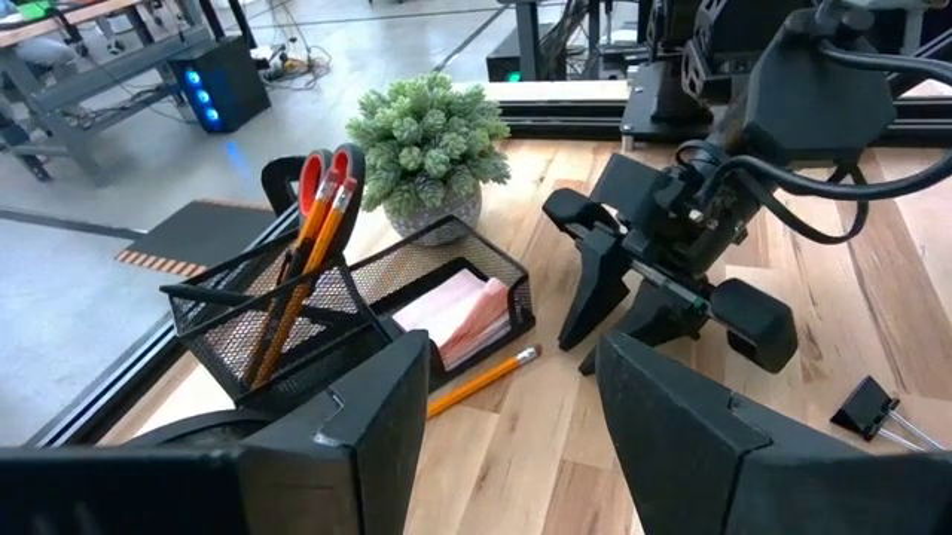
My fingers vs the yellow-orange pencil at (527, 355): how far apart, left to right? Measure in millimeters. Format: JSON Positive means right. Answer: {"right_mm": 23}
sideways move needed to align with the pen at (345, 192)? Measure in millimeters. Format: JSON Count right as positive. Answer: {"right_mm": -88}
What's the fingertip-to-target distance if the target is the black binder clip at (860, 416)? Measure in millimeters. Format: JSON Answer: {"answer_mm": 269}
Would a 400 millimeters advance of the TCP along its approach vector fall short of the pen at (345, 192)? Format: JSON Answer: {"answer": false}
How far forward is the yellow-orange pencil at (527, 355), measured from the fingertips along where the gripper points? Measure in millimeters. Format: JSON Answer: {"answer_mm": 206}
